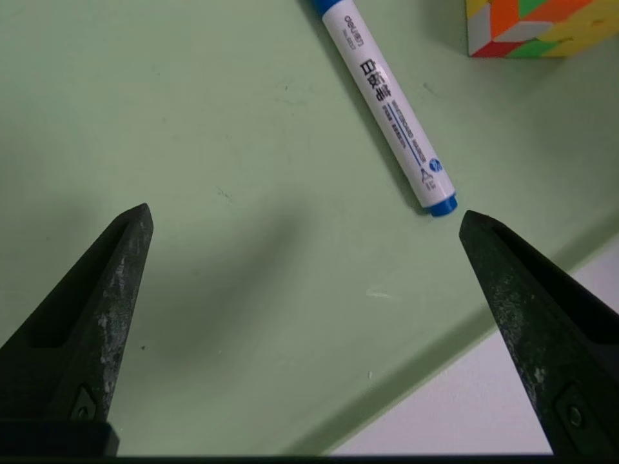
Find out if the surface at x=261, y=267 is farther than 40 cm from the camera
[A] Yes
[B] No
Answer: B
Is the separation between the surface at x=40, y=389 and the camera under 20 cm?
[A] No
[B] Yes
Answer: B
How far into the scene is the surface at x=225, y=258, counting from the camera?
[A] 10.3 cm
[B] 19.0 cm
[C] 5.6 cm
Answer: B
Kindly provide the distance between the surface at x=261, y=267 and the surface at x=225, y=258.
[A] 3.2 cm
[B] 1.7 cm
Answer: B
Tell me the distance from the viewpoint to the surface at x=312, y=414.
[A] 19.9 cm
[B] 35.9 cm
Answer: A
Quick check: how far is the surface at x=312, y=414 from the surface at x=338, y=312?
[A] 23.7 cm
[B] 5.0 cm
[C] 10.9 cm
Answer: B
